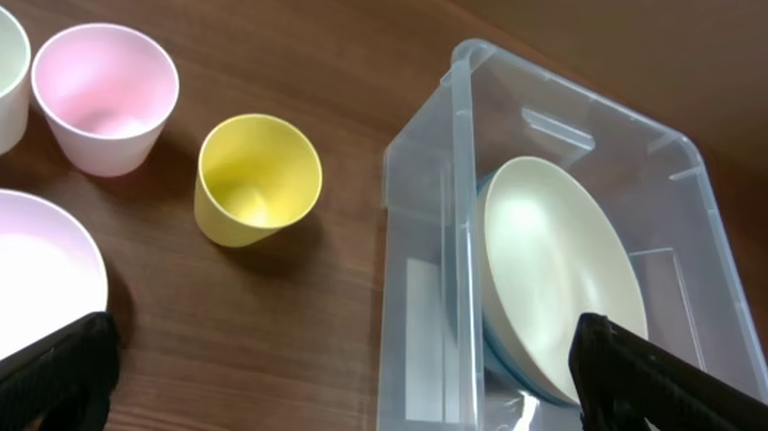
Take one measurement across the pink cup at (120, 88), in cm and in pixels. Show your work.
True span: about 7.7 cm
Opposite edges: (49, 125), (171, 62)
Span in the image = sqrt((171 - 49)^2 + (125 - 62)^2) = 137 px
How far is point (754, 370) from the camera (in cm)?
33.9
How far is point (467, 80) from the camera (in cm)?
32.9
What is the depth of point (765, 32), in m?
0.554
